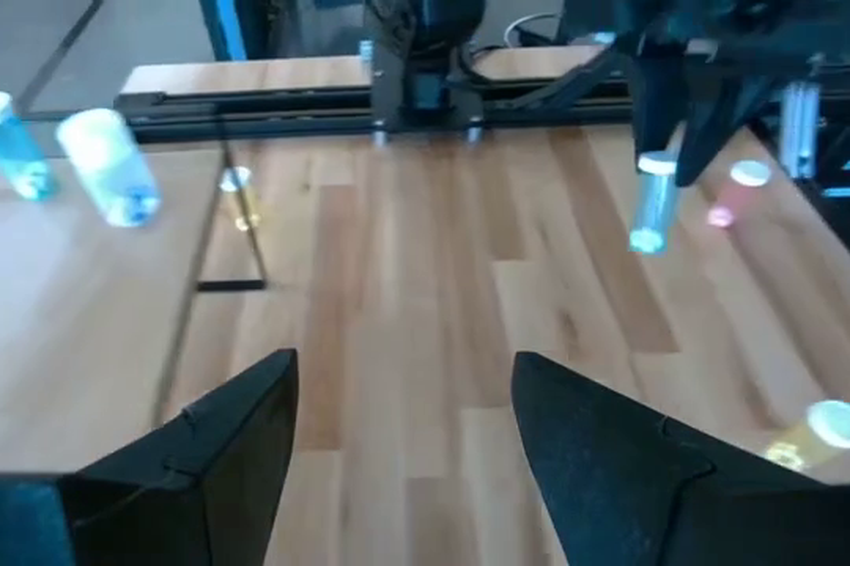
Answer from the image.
Input: Distance the end effector must still advance to come level with the white cap at column 839, row 422 (centimeters)? Roughly is fine. Answer in JSON.
Output: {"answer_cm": 16}
Input: Based on the wrist camera, what up or down move of the end effector aligns it with the white cap at column 839, row 422 (centimeters)? Roughly is fine. Answer in JSON. Use signs: + is up.
Output: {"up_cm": -12}
Input: Relative to the gripper, how far over to the left or right is the white cap at column 839, row 422 (centimeters)? Roughly is fine. Answer in JSON. Positive means right.
Output: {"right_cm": 27}
